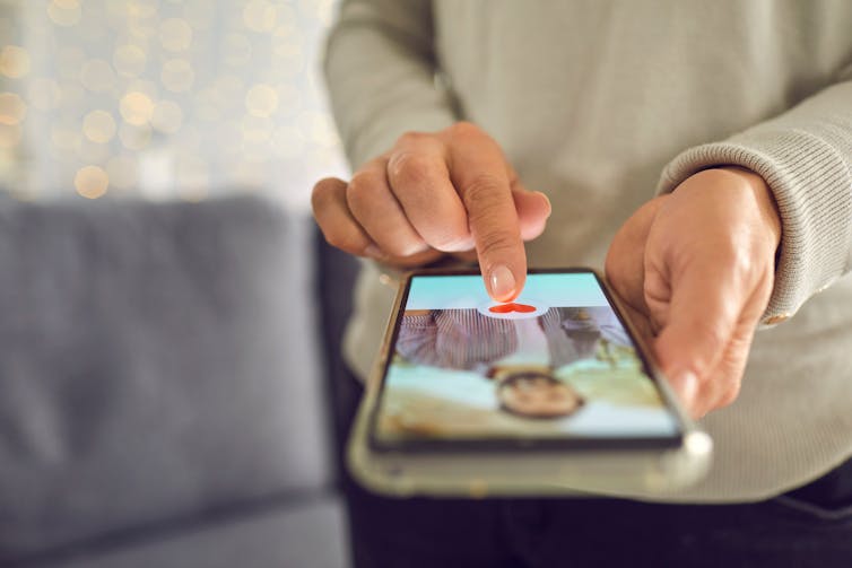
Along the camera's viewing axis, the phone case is 16.0 cm out.
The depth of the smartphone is 18.1 cm.
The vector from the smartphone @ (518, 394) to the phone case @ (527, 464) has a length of 2.3 cm.
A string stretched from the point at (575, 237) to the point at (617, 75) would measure 5.6 cm.
